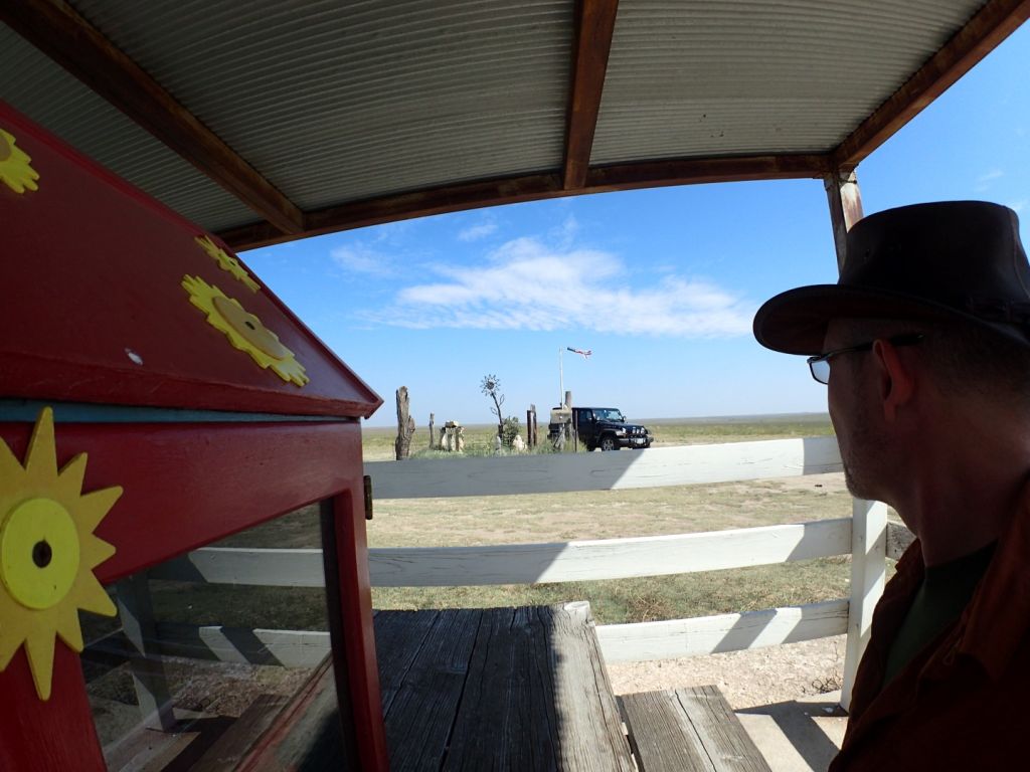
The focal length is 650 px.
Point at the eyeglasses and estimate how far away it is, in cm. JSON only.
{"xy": [825, 358], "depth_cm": 64.6}
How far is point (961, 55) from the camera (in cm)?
96.1
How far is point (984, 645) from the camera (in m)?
0.460
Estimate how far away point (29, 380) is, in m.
0.342
